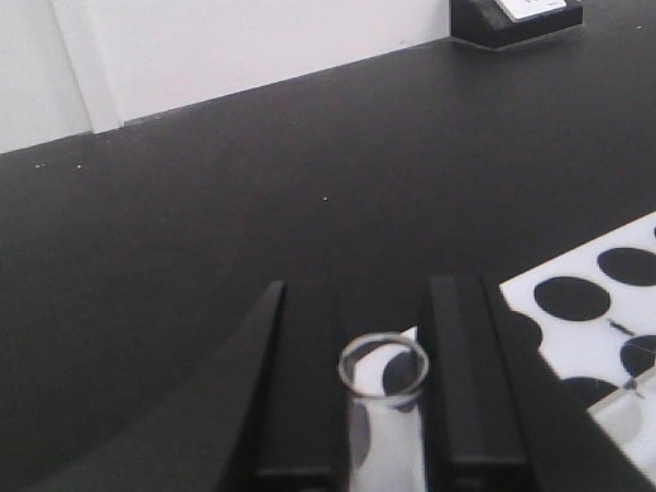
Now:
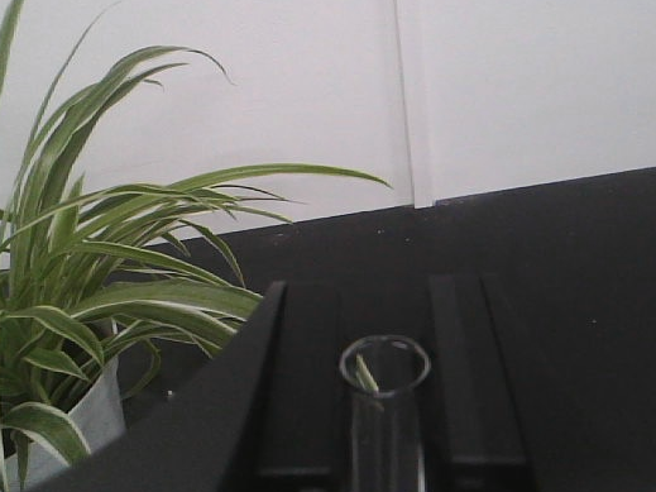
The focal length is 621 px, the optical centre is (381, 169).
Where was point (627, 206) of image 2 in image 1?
[355, 91]
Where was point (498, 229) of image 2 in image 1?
[207, 136]
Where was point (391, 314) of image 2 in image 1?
[46, 255]
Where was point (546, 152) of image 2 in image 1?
[257, 46]
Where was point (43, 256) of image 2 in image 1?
out of view
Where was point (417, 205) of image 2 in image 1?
[98, 130]
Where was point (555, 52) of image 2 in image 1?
out of view
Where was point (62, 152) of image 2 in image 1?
out of view
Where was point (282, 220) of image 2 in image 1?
out of view
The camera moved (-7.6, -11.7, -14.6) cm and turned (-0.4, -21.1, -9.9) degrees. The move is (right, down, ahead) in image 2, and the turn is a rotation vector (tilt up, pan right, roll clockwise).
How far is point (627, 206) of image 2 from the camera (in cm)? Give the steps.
In image 1: (355, 91)
Lens distortion: small
Without the rotation = (355, 91) rotated by (0.4, 21.1, 9.9) degrees = (606, 99)
Disparity in y = 99 - 206 = -107 px
Pixels from centre = 99 - 169 = -70 px
Depth = (focal length * move down - pixels from centre * move ahead) / disparity = (621 * (-11.7) - (-70) * (-14.6)) / (-107) = (-7265.7 - 1022) / (-107) = -8287.7 / (-107) = 77.5 cm
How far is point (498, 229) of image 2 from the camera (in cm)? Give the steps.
In image 1: (207, 136)
Lens distortion: small
Without the rotation = (207, 136) rotated by (0.4, 21.1, 9.9) degrees = (447, 124)
Disparity in y = 124 - 229 = -105 px
Pixels from centre = 124 - 169 = -45 px
Depth = (focal length * move down - pixels from centre * move ahead) / disparity = (621 * (-11.7) - (-45) * (-14.6)) / (-105) = (-7265.7 - 657) / (-105) = -7922.7 / (-105) = 75.5 cm
